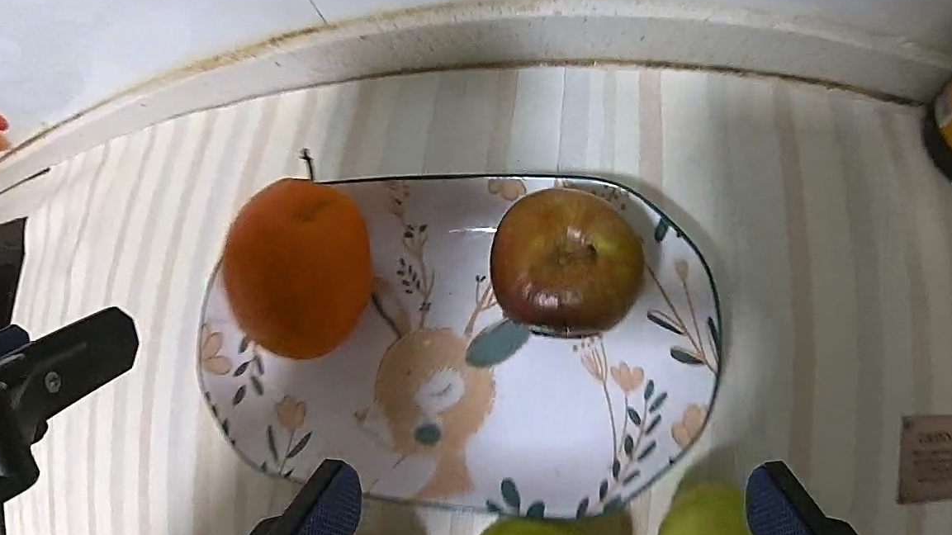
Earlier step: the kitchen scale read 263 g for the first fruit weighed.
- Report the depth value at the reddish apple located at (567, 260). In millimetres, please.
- approx. 193 millimetres
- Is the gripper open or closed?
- The gripper is open, with its two dark fingertips spread wide apart.
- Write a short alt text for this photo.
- Two pieces of fruit sit on a decorated oval plate on a striped surface, seen from above by a robot's gripper camera.
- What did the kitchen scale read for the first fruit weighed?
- The scale read 263 g.
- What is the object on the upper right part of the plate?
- It is a shiny brownish-red and green apple.
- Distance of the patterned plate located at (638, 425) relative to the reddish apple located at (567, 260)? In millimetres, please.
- approx. 85 millimetres
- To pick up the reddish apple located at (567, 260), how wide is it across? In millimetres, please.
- approx. 61 millimetres
